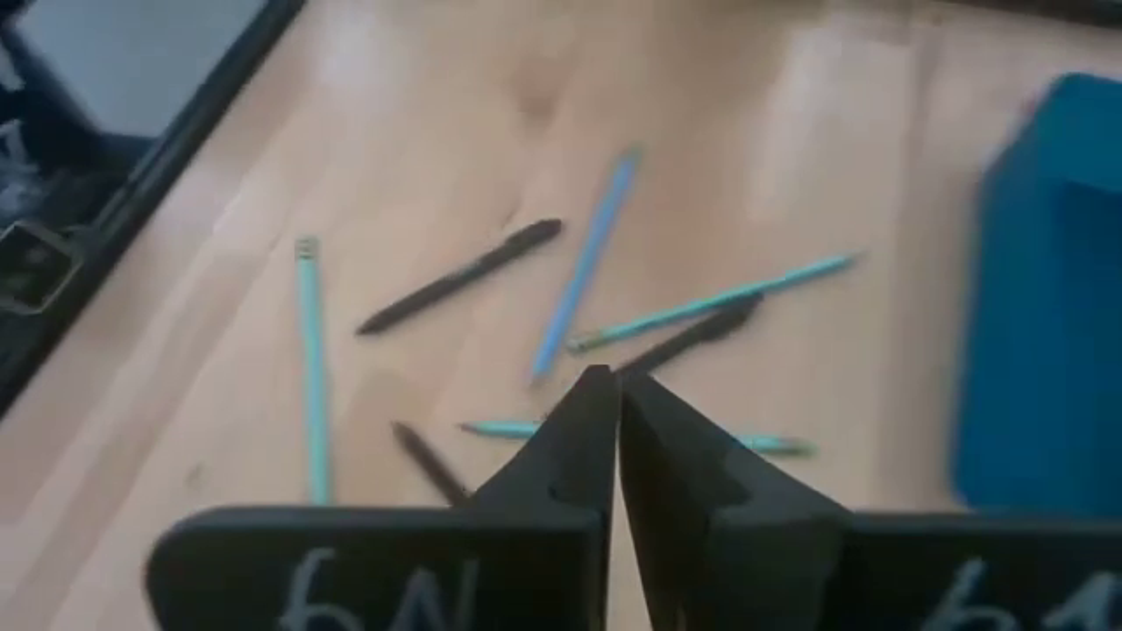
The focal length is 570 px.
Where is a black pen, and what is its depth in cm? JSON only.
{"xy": [539, 233], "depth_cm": 35.6}
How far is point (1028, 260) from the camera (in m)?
0.279
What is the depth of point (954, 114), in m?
0.393
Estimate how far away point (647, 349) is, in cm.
32.6
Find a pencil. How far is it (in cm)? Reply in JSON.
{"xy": [614, 200], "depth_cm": 36.9}
